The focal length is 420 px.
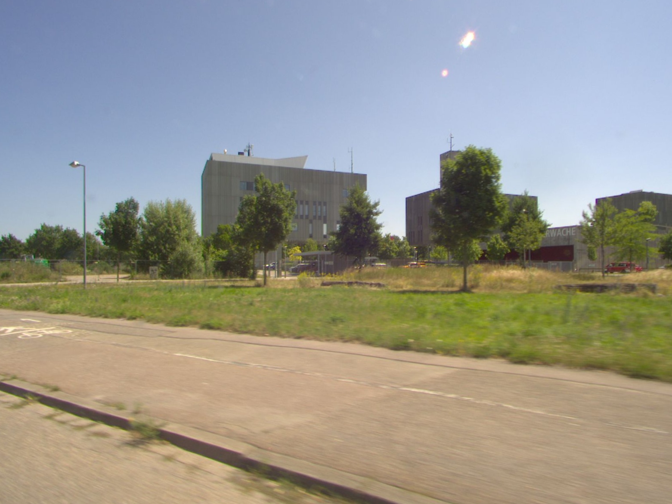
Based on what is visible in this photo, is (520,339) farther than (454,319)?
No

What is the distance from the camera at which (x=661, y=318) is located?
9405 mm

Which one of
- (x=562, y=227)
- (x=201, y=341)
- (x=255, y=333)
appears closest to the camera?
(x=201, y=341)

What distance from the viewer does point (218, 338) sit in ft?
25.8

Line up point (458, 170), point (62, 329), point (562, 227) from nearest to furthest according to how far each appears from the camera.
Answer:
point (62, 329)
point (458, 170)
point (562, 227)

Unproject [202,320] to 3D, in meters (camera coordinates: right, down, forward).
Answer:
(-2.93, 1.44, 9.36)

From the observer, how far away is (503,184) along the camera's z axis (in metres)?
20.7

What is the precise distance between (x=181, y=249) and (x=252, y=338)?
4170cm

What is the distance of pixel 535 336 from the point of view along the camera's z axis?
7409 mm

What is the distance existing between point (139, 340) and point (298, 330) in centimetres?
289

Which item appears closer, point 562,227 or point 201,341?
point 201,341

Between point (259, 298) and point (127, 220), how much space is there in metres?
21.4

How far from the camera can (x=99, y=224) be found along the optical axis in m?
31.9

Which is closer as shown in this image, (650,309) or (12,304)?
(650,309)

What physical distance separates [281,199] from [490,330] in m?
21.3

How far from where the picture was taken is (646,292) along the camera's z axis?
1566 cm

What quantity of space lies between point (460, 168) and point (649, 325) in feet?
42.5

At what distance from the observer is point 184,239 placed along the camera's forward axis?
48906mm

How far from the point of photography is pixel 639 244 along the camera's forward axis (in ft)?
146

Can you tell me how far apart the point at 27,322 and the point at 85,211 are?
17.3 m

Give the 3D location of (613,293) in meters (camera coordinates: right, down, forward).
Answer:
(11.11, 1.61, 16.49)

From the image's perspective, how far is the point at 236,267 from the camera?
49317mm

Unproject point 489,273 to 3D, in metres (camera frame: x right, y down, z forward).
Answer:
(9.55, 1.27, 25.88)
